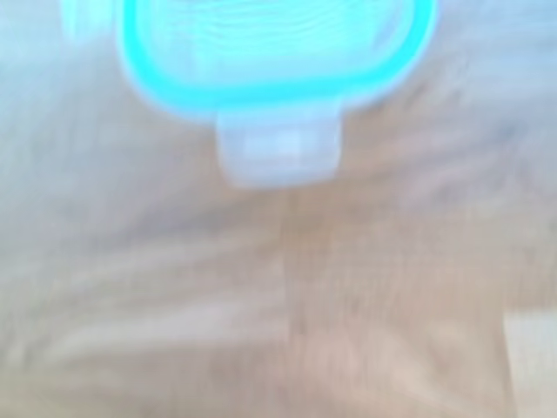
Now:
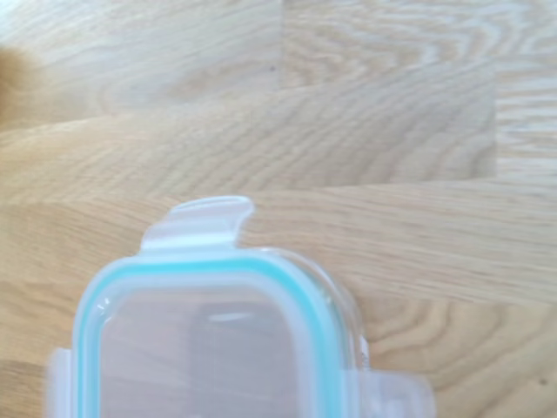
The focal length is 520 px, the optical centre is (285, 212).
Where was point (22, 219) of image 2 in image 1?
out of view
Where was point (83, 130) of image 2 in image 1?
out of view
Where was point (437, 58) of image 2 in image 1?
out of view
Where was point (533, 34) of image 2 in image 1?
out of view
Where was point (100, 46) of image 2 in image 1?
out of view
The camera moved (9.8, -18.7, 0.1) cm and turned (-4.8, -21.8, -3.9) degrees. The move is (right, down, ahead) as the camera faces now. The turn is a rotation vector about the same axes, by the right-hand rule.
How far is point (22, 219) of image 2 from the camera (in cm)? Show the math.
Same point in image 1: out of view, so can't triangulate
Depth ≈ 34.4 cm
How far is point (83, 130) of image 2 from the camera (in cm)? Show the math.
Same point in image 1: out of view, so can't triangulate
Depth ≈ 32.5 cm
